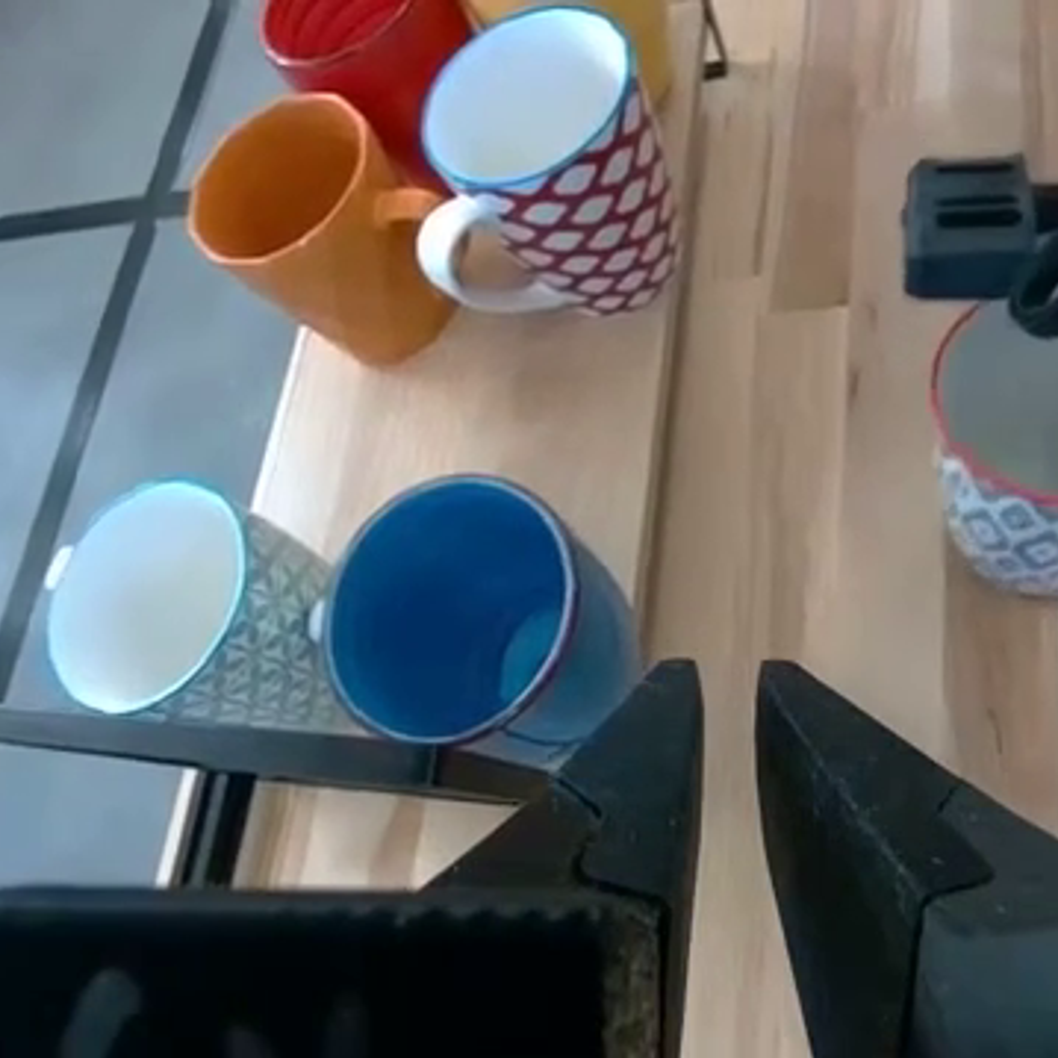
Would the orange mug at (272, 210) go between two walls 2 inches apart? True or false?
Answer: false
what is distance of the handle at (461, 216) to the camera
Answer in inches.
Answer: Measured from the camera, the handle at (461, 216) is 13.9 inches away.
If you stretched a string from the handle at (461, 216) straight to the orange mug at (272, 210), how long would it be? Answer in inches.
Answer: The orange mug at (272, 210) lies at a distance from the handle at (461, 216) of about 4.9 inches.
The orange mug at (272, 210) is how far from the camera? Answer in inches.
Answer: Seen from the camera, the orange mug at (272, 210) lies at a depth of 16.7 inches.
